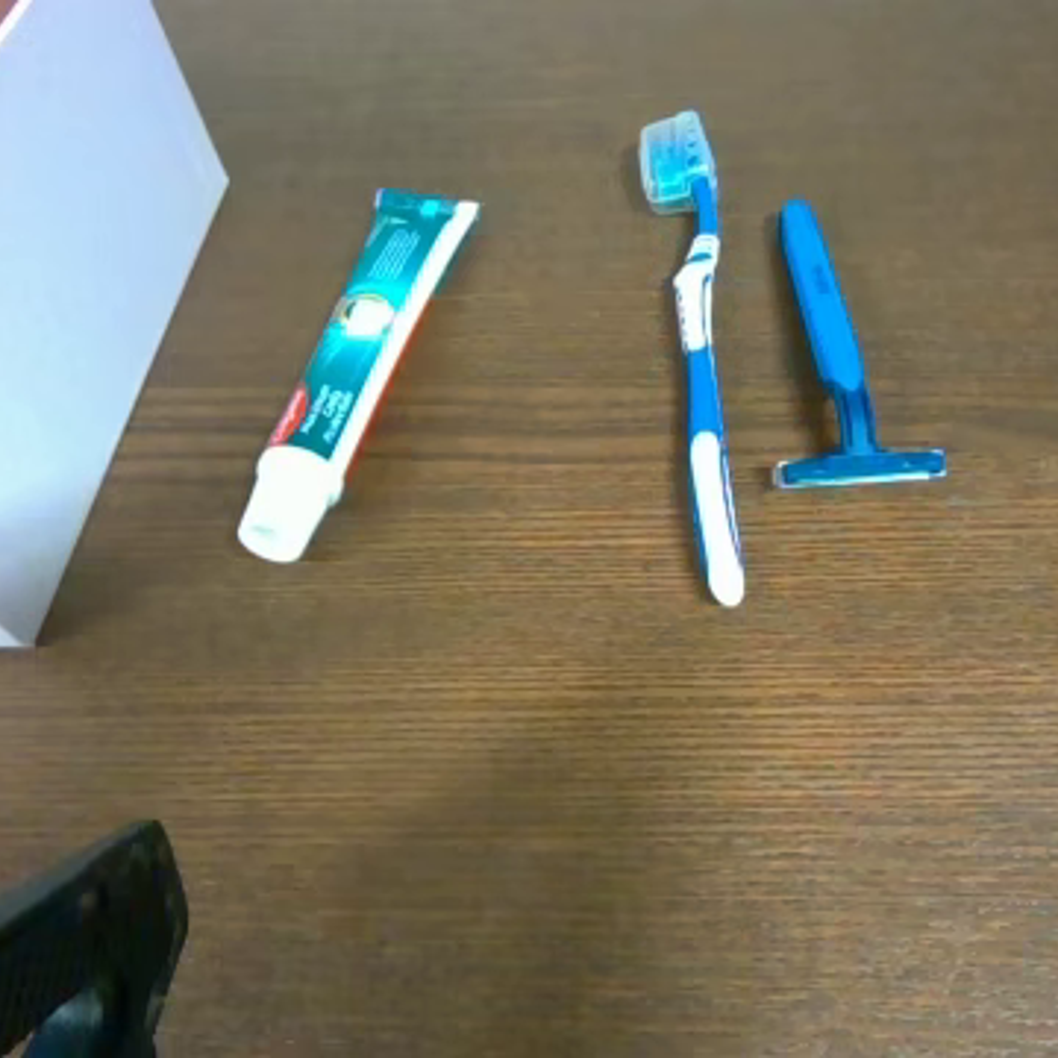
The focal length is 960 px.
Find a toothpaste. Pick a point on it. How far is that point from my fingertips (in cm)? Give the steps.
Where the fingertips would meet: pixel (636, 875), depth ~ 9.5 cm
Toothpaste: pixel (421, 221), depth ~ 31.0 cm
Ahead = object depth - fingertip depth = 31.0 - 9.5 = 21.5 cm
Right of the fingertips ~ -7.0 cm
Down from the fingertips ~ -13.4 cm
Straight-line distance = sqrt(ahead**2 + right**2 + down**2) = sqrt(21.5**2 + (-7.0)**2 + (-13.4)**2) = 26.3 cm
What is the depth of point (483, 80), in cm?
38.1
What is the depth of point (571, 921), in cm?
19.4
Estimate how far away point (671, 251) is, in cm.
31.5
